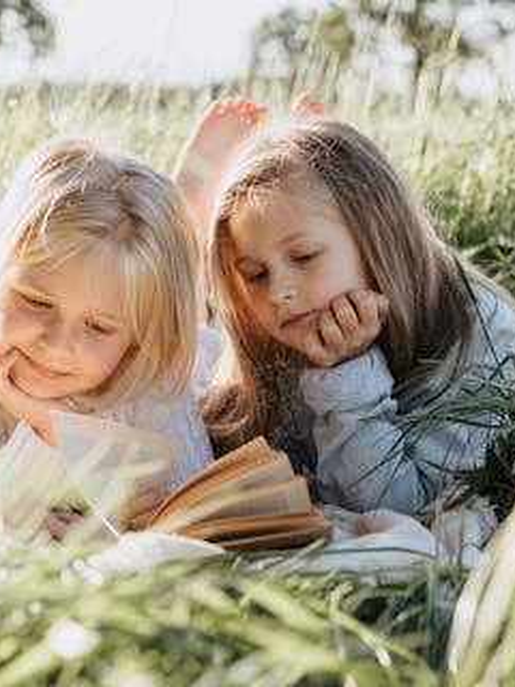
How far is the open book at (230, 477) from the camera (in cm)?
197.2
